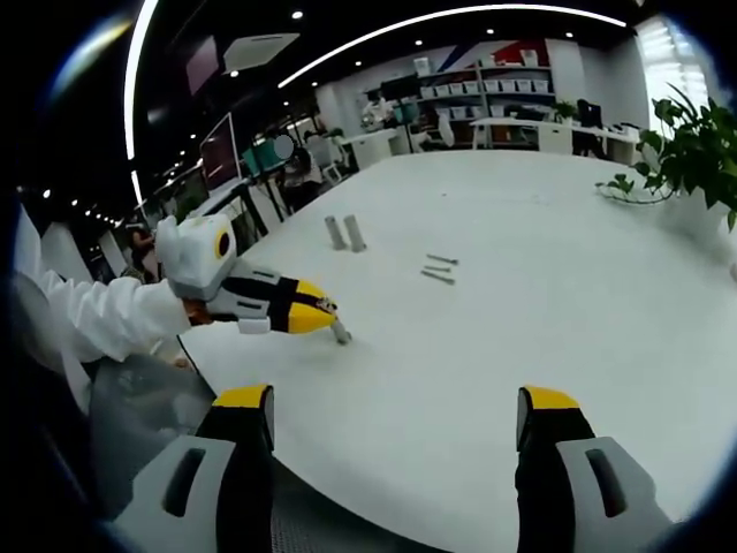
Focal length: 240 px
Question: Which is farther from the spot the photo was taken from, the spot at pixel 312,89 or the spot at pixel 481,236?
A) the spot at pixel 312,89 B) the spot at pixel 481,236
Answer: A)

Question: What's the z-distance of the spot at pixel 526,171 from the camera?
A) 23.4 inches B) 41.9 inches
Answer: A)

Question: How far is the spot at pixel 426,127 from the spot at pixel 457,361?
A) 125.0 inches B) 356.3 inches C) 601.4 inches D) 211.0 inches
Answer: D)

